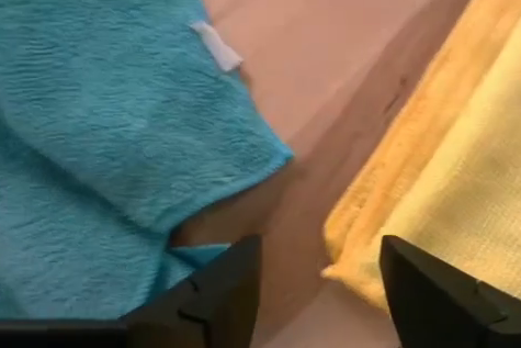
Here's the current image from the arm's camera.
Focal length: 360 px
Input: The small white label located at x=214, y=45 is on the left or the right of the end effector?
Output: left
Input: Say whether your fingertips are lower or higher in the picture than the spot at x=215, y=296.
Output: higher
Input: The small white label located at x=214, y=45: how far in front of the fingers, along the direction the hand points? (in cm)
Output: 7.6
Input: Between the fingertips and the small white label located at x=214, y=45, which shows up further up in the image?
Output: the small white label located at x=214, y=45
